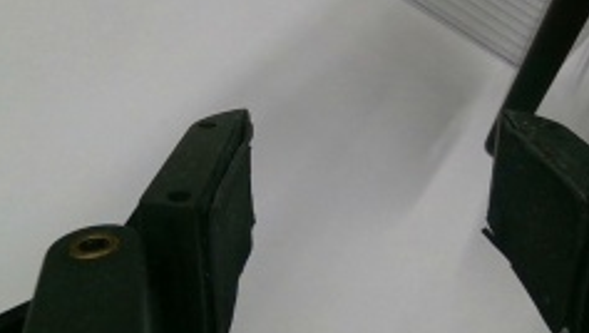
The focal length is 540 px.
Say how far pixel (16, 80) is from pixel (483, 207). Answer in centimetres.
roughly 22.2 cm

Next: pixel (120, 331) or pixel (147, 41), which is closer to the camera?
pixel (120, 331)

Estimate the distance between the camera and pixel (331, 53). Answer in centimetres.
roughly 28.6 cm

Any idea how far pixel (147, 41) is from pixel (120, 331)? Answer in centimetres.
roughly 22.9 cm

Is the separation between pixel (78, 172) and the camera under 32 cm? (Y/N)
Y

What's the as-the-crow-flies distance from pixel (331, 53) to pixel (78, 172)? Answer in centimetres.
roughly 13.8 cm

Taking 15 cm as the threshold, is pixel (16, 80) beyond it from the camera? (Y/N)
Y

What's the range from the camera to pixel (483, 207)? Answer in centimetres.
roughly 25.1 cm

